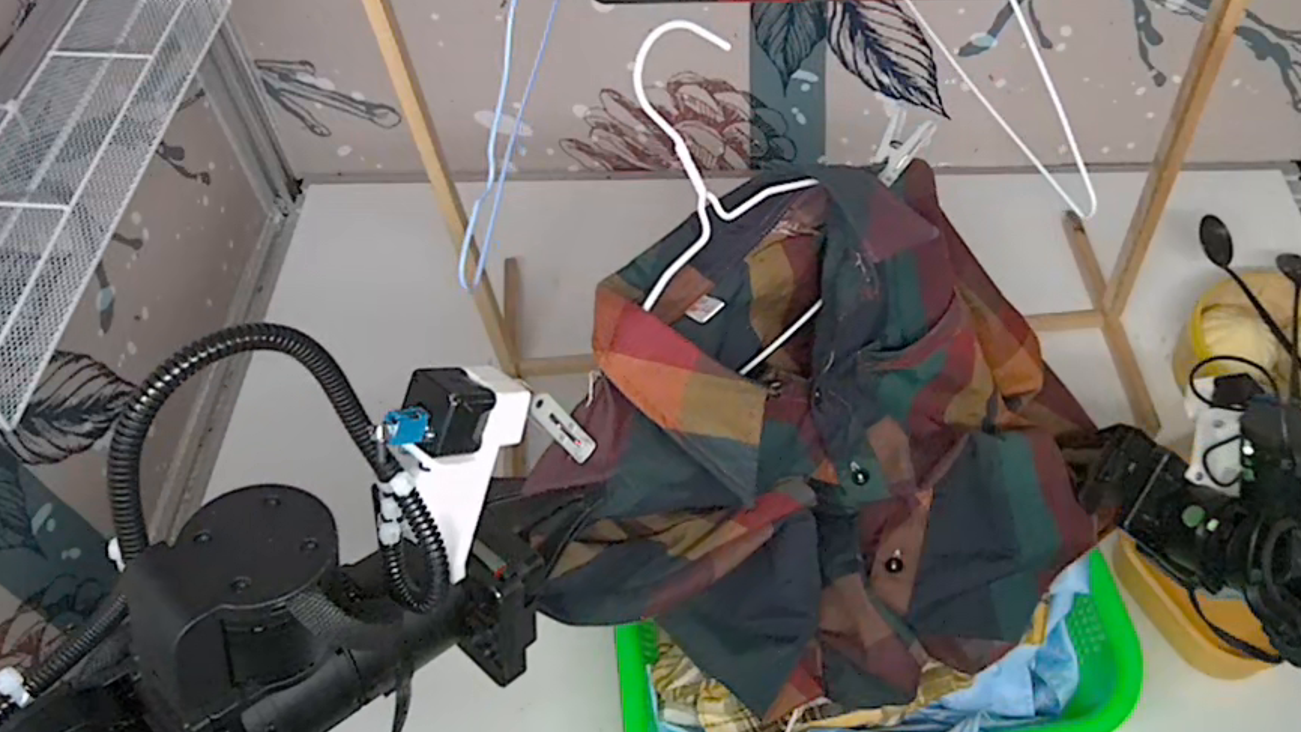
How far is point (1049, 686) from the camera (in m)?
0.837
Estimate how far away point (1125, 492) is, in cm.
76.8
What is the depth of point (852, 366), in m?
0.732
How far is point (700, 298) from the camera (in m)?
0.635
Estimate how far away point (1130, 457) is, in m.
0.769
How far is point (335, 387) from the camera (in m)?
0.436
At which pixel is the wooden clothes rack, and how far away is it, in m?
(485, 292), 0.963 m
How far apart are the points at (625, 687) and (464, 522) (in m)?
0.345
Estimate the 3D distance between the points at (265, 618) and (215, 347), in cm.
10.0
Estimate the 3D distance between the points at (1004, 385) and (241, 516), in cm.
59.0
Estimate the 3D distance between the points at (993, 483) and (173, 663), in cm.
52.1
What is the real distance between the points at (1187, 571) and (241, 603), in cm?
60.7
